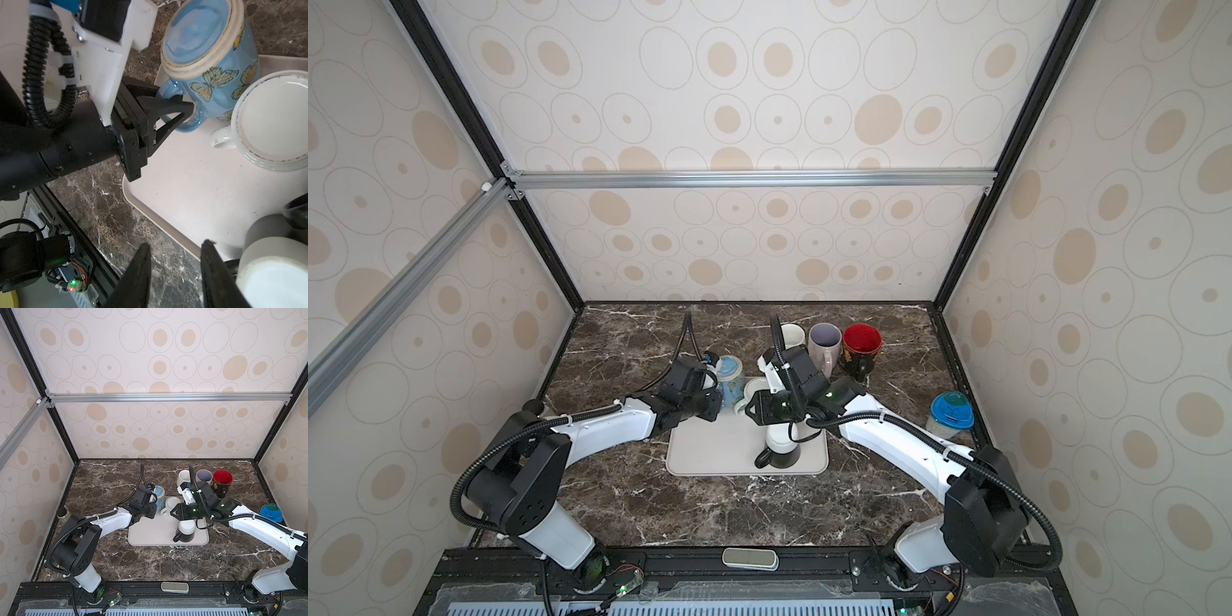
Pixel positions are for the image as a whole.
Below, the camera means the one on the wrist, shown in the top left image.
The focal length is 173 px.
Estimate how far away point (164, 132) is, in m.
0.20
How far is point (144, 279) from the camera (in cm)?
7.4
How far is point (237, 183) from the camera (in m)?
0.23
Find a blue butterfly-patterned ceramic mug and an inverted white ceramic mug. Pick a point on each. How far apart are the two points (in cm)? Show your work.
Blue butterfly-patterned ceramic mug: pixel (212, 53), depth ≈ 14.2 cm
Inverted white ceramic mug: pixel (284, 117), depth ≈ 14.2 cm
Gap in the image plane ≈ 7.8 cm
Depth gap = 14.2 − 14.2 = 0.0 cm
Straight-line distance = √(gap in the image plane² + depth gap²) = √(7.8² + 0.0²) = 7.8 cm
